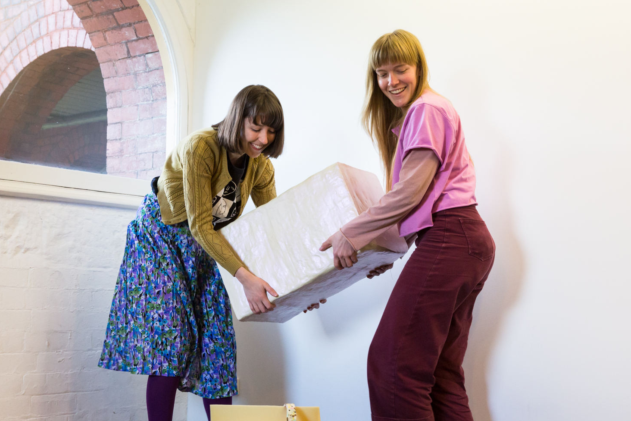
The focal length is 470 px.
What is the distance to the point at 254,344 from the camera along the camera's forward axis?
204 cm

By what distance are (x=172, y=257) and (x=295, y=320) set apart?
58 centimetres

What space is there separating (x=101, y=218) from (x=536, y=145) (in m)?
1.67

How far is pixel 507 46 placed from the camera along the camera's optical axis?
1.34 metres

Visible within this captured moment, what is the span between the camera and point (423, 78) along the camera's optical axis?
1.21 metres

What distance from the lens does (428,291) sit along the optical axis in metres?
1.06

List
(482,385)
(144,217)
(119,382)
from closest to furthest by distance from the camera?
(482,385), (144,217), (119,382)

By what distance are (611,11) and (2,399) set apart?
2209mm

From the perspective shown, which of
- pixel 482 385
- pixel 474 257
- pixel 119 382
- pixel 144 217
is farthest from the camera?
pixel 119 382

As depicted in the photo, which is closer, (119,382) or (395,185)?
(395,185)

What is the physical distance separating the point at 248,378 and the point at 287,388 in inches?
9.5

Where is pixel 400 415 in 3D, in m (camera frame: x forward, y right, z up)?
(1.03, 0.18, -0.45)

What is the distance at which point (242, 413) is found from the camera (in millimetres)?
1144

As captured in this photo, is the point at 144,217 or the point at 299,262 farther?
the point at 144,217

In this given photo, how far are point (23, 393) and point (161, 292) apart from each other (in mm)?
693

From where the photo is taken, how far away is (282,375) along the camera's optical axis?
190 cm

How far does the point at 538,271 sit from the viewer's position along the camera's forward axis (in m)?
1.23

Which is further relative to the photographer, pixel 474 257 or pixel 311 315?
pixel 311 315

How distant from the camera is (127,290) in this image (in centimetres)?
158

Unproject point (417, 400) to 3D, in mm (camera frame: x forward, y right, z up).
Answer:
(1042, 226, -420)

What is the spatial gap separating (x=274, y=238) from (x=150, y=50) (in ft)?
5.09

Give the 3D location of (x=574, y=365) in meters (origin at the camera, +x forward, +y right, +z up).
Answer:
(1.16, 0.63, -0.38)

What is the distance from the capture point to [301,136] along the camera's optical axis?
192 cm
